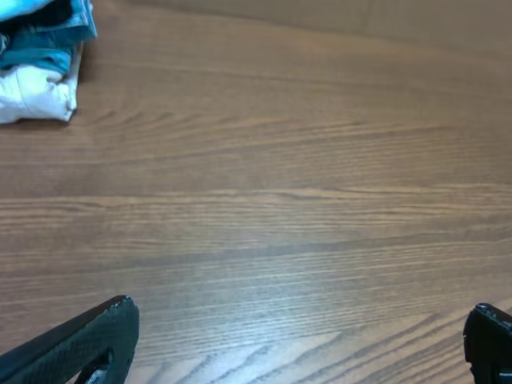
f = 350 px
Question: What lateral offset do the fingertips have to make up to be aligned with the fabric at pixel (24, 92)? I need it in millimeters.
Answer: That's 268 mm left.

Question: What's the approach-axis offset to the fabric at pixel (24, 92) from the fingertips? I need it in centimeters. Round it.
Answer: Estimated 27 cm.

